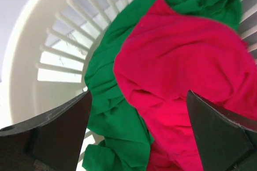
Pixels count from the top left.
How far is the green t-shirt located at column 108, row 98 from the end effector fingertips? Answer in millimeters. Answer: About 111 millimeters
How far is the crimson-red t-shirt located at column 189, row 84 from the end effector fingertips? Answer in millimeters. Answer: About 98 millimeters
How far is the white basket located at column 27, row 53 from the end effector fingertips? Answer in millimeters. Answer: About 133 millimeters
